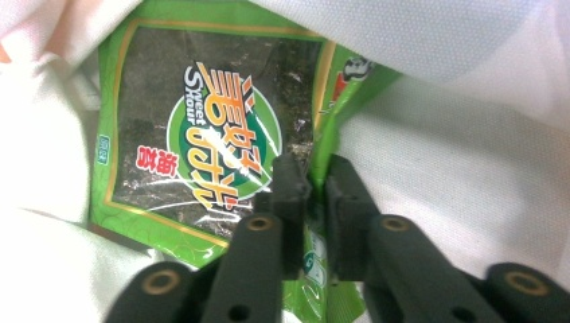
Depth to the green seaweed snack packet near (202, 135), please. In centimetres, please. No need to be exact. Tell me briefly.
12 centimetres.

camera to point (175, 50) distance pls
In centimetres, please. No need to be exact. Answer in a sentence.
The camera is 12 centimetres from point (175, 50).

Which object, point (113, 294) or point (410, 261), has more distance to the camera? Tell me briefly.
point (113, 294)

Depth-wise, how much farther is point (139, 183) than point (356, 206) (centimetres)? No need to be exact. Answer in a sentence.
That's about 6 centimetres.

Point (356, 206) to the green seaweed snack packet near (202, 135), how far (centimetres)? No need to be exact. Tell me briefly.
~7 centimetres

Could you work out the distance between point (410, 261) and point (113, 294) (centimetres)? No need to be exact. Tell me briefly.
Straight line: 11 centimetres.

